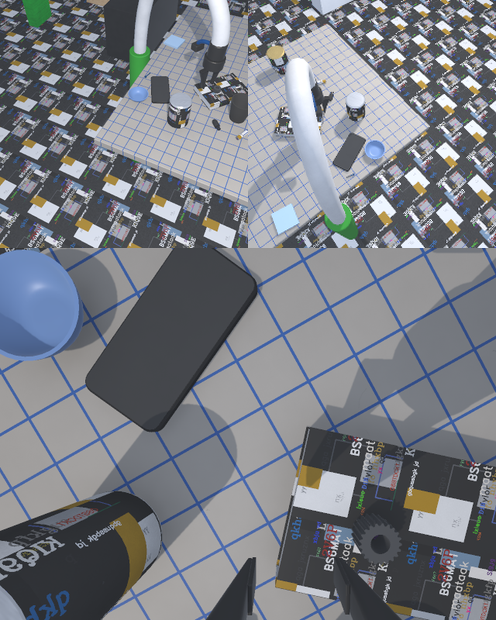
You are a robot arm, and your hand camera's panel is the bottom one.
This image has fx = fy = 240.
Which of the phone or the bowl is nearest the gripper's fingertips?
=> the phone
